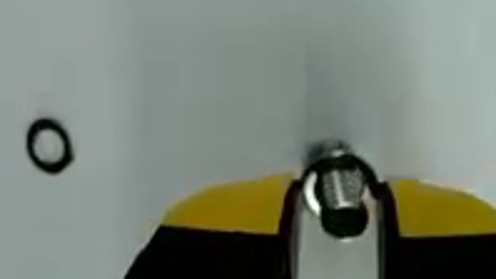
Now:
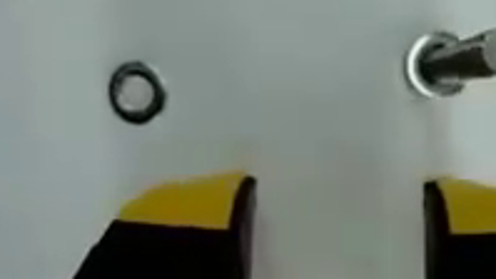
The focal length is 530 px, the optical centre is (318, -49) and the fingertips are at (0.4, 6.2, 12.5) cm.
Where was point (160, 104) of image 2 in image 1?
[70, 156]
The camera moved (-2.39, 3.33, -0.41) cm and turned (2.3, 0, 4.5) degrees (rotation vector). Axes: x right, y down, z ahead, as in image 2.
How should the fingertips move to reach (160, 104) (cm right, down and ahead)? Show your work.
In image 1: (70, 156)
Lens distortion: too large to triangulate
Estimated depth ≈ 15.0 cm
Right of the camera ≈ -4.8 cm
Down from the camera ≈ 4.6 cm
From the fingertips = (right, down, depth) − fingertips = (-4.8, 4.6, 15.0) − (0.4, 6.2, 12.5) = (-5.2, -1.6, 2.5) cm
Between the fingers? no
